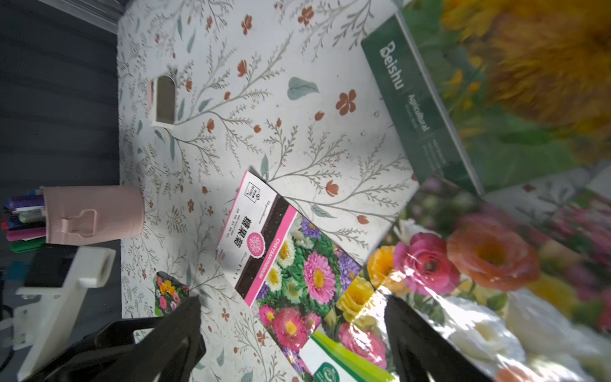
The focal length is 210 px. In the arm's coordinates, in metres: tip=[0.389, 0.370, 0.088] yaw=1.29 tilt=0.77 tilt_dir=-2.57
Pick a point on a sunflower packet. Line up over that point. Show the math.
Sunflower packet: at (496, 92)
Spot straight below the gripper: (358, 264)
Gap right in the image ~ 0.074 m
Gap up in the image ~ 0.096 m
Image right, in the arm's axes = (cos(yaw), sin(yaw)) = (cos(1.29), sin(1.29)) = (0.277, 0.961)
Image up, in the arm's axes = (-sin(yaw), cos(yaw)) = (-0.961, 0.277)
Move = gap right * image right + gap up * image up = 0.074 * (0.277, 0.961) + 0.096 * (-0.961, 0.277) = (-0.072, 0.098) m
Goal = tip + move = (0.389, 0.370) + (-0.072, 0.098) = (0.317, 0.468) m
Distance to move = sqrt((-0.072)**2 + 0.098**2) = 0.122 m
Lined up already (within 0.02 m)? 0.122 >= 0.02, so no
